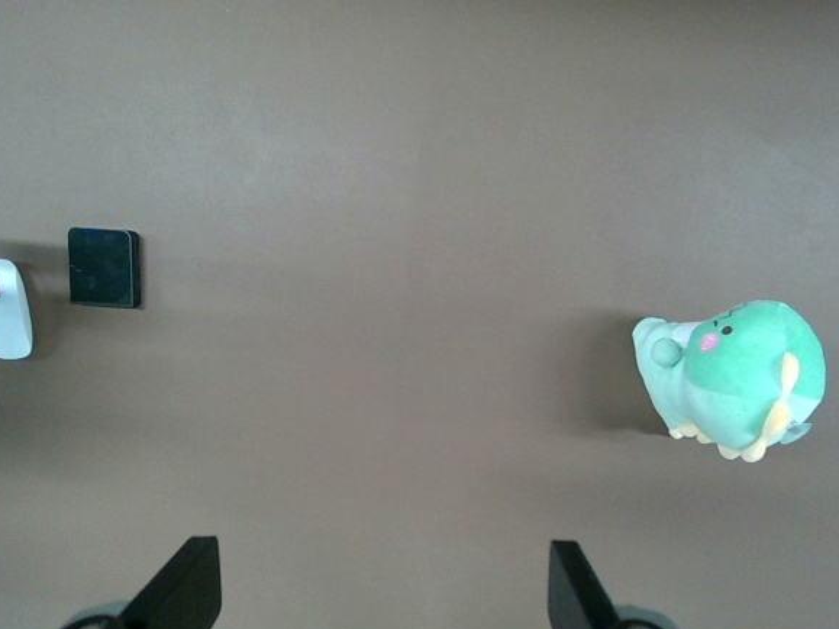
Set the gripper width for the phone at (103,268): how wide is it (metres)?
Close to 0.078 metres.
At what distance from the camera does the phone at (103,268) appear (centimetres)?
Somewhere near 60.9 centimetres.
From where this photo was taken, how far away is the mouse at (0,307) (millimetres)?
I'd estimate 608 millimetres.
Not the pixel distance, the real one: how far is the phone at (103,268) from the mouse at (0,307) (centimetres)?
Roughly 12.1 centimetres in a straight line.
